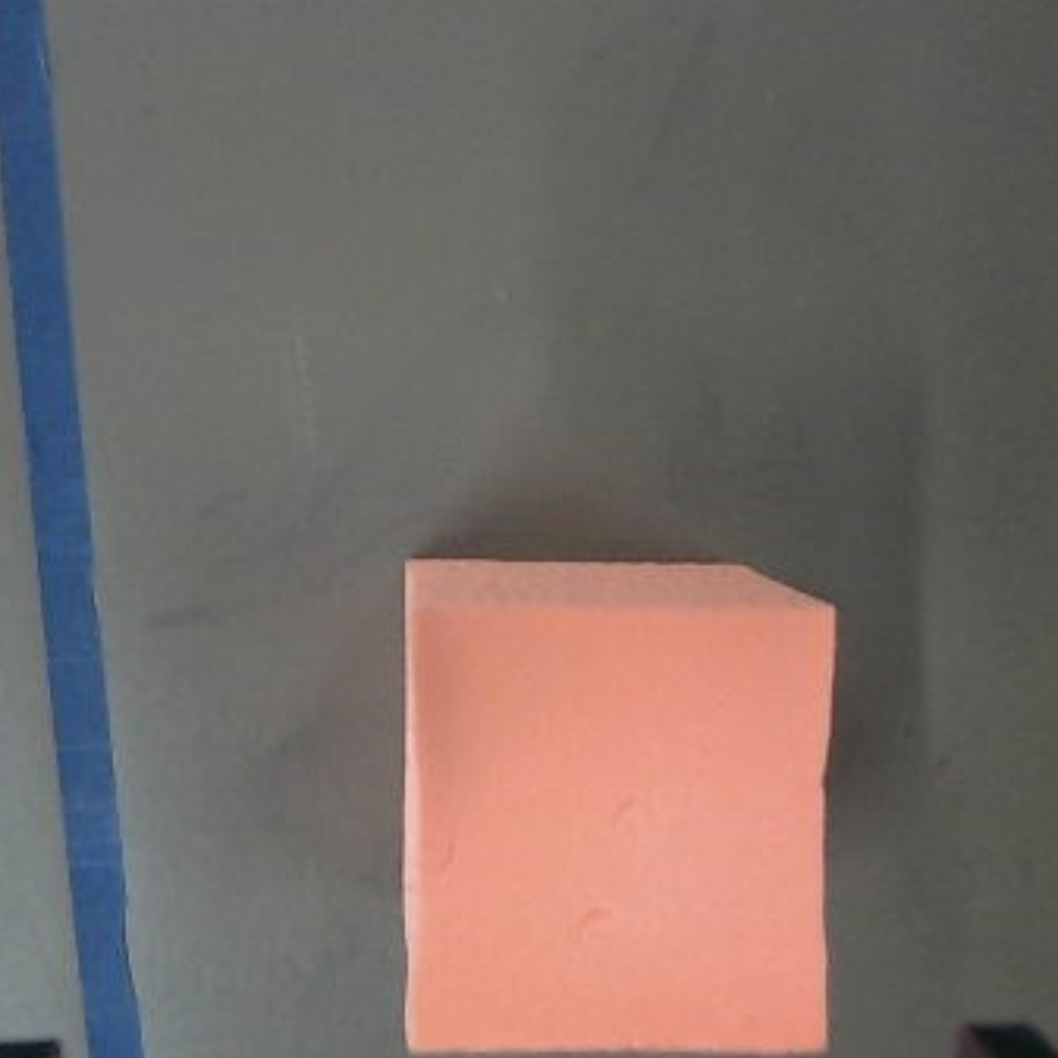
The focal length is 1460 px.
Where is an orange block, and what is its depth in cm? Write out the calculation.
Pixel: (613, 880)
Edge pixels: (407, 804), (821, 809)
Size in the image = sqrt((821 - 407)^2 + (809 - 804)^2) = 414 px
Real size ≈ 5.7 cm
Distance = focal length * real size / size in the image = 1460 * 5.7 / 414 = 20.1 cm
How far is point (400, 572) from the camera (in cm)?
25.4
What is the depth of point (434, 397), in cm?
25.0
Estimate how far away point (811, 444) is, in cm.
24.9
